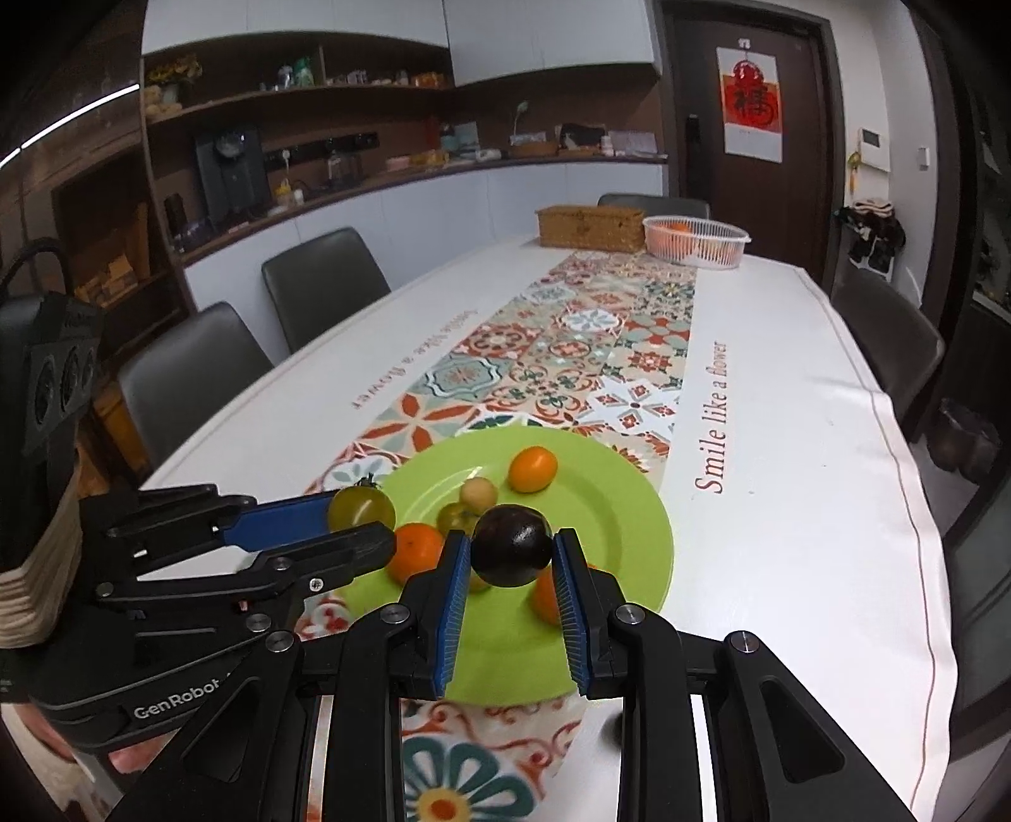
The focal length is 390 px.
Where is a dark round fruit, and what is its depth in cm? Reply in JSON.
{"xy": [510, 543], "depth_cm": 11.7}
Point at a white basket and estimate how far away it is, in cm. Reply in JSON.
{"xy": [686, 241], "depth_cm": 70.1}
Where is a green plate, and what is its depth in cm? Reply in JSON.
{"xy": [510, 660], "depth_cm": 18.8}
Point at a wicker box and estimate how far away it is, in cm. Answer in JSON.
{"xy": [567, 226], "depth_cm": 85.2}
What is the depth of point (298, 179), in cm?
118.9
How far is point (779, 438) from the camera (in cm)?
30.9
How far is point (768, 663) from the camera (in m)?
0.056
